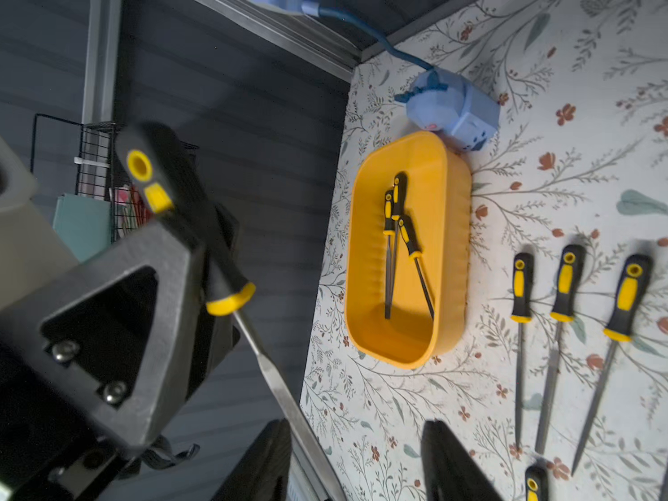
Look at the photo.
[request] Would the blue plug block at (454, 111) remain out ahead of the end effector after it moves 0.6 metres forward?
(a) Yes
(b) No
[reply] b
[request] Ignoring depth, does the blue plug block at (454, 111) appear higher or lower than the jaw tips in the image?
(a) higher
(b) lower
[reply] a
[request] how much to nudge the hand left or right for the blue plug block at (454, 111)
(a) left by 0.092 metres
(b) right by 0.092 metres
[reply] b
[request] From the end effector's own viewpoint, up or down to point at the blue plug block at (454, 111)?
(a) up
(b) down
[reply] a
